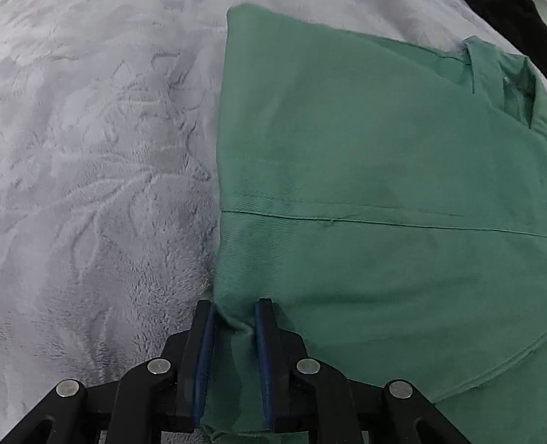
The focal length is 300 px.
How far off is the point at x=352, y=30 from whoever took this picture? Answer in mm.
196 mm, roughly.
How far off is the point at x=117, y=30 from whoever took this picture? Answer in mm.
175 mm, roughly.
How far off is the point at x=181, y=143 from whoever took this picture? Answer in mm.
139 mm, roughly.
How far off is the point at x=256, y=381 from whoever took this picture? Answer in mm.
101 mm, roughly.
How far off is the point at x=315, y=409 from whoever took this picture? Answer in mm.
63 mm, roughly.
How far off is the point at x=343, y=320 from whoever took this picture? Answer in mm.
115 mm, roughly.
